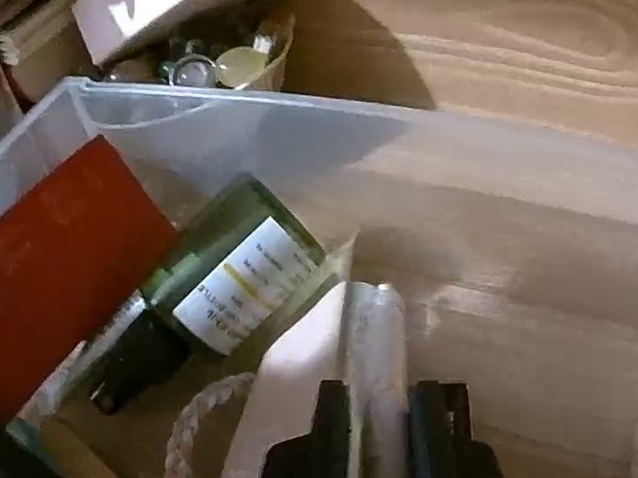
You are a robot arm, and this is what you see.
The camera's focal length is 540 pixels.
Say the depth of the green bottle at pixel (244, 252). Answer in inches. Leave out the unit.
6.2
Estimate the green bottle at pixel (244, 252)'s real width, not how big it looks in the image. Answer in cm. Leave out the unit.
3.5
